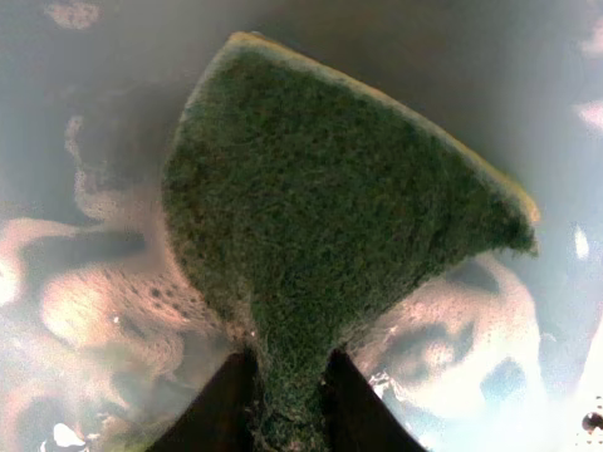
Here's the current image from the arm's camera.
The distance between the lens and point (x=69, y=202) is 8.4 centimetres.
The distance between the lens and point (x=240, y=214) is 8.2 centimetres.
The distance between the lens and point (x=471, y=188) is 8.5 centimetres.
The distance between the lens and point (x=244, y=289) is 8.2 centimetres.
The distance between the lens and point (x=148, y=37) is 7.7 centimetres.
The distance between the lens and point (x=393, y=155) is 8.3 centimetres.
